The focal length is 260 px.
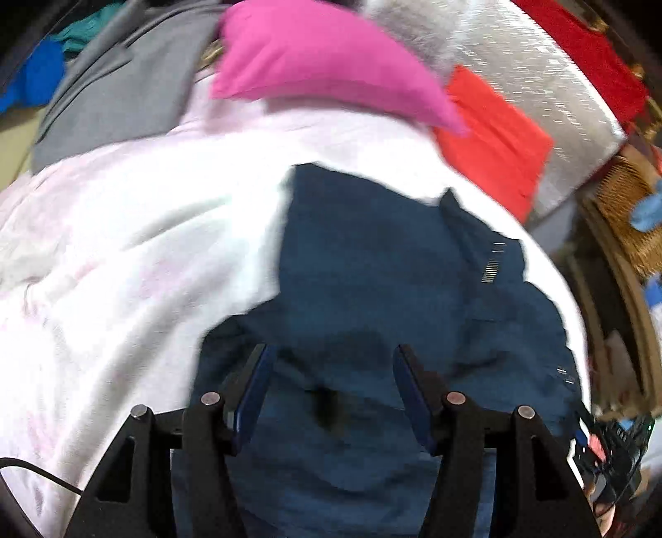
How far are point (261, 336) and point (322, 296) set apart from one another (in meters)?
0.043

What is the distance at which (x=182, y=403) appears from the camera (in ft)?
0.404

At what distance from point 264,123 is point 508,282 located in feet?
1.314

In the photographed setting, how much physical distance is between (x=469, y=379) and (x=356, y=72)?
329 millimetres

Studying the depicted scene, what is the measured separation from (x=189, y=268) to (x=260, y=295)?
58mm

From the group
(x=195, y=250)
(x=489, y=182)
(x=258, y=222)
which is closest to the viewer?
(x=195, y=250)

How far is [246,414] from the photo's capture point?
73mm

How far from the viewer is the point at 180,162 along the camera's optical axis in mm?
225

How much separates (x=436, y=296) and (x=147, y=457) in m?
0.179

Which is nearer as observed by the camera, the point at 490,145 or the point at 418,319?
the point at 418,319

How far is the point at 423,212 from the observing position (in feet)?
0.911

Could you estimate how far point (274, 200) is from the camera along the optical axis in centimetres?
23.4

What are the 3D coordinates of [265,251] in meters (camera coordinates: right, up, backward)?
(-0.052, 0.027, -0.201)

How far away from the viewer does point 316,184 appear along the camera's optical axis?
20.7cm

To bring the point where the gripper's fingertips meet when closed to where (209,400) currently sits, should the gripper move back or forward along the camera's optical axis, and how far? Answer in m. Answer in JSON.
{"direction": "back", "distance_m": 0.060}

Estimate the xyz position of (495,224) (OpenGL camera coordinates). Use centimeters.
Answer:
(33.5, 12.0, -42.7)

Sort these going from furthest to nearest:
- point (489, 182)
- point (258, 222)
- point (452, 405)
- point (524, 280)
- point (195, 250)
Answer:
point (489, 182)
point (524, 280)
point (258, 222)
point (195, 250)
point (452, 405)

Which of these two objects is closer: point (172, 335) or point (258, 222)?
point (172, 335)

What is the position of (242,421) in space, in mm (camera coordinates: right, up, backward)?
(-28, -43, -68)

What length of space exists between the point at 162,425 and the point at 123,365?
92 millimetres

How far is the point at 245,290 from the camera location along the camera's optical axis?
17.8 centimetres

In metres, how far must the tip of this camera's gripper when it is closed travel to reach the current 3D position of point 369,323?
0.029

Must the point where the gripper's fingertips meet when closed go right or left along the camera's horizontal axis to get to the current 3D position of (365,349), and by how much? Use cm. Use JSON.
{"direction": "right", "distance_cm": 2.1}

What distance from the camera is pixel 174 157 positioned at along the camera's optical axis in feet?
0.744

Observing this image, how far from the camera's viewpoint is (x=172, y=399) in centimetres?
12.2

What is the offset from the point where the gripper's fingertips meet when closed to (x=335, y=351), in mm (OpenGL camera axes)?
(3, -3, -9)

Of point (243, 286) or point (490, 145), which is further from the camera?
point (490, 145)
